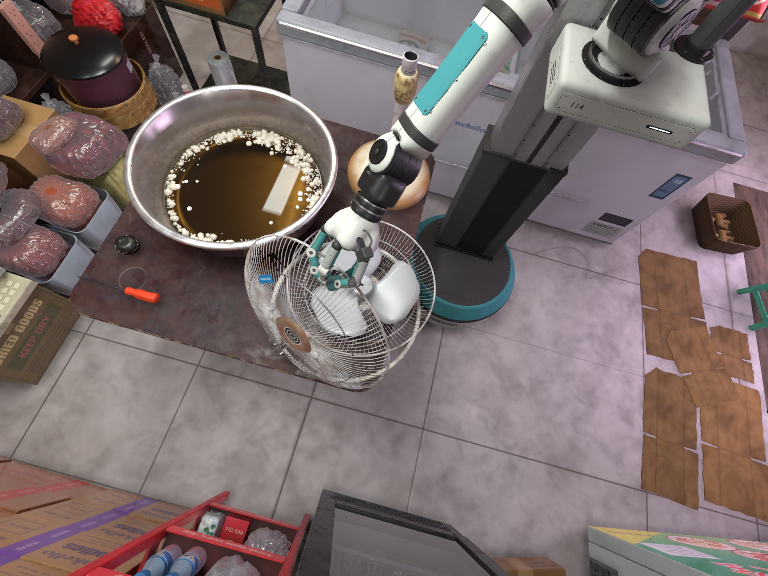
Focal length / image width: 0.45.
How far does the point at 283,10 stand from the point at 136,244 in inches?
44.49

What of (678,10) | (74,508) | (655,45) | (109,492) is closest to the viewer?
(678,10)

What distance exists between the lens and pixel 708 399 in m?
1.93

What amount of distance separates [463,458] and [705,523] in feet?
3.93

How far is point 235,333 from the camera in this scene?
1024mm

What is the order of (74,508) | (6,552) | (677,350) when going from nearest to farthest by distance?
(6,552) < (74,508) < (677,350)

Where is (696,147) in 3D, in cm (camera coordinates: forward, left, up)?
(148.5, -129.4, 58.2)

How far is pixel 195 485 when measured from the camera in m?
1.54

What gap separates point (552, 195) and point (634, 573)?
1677 mm

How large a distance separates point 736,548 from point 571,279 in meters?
1.33

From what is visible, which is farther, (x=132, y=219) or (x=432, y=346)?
(x=432, y=346)

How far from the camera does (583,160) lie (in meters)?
1.70

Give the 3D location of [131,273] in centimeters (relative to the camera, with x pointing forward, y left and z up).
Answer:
(105.4, 74.2, 4.3)

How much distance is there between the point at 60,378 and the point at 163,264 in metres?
1.10

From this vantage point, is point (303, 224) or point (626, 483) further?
point (626, 483)

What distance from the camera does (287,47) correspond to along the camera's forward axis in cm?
156.0

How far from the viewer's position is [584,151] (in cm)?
165.2

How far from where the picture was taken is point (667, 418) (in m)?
1.87

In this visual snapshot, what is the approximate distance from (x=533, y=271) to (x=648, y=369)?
79.9 centimetres

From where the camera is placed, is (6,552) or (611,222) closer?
(6,552)

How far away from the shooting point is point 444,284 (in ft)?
5.67

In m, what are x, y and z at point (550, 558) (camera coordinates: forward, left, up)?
(1.586, -0.736, -1.196)

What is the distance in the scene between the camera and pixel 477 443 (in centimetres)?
172.7
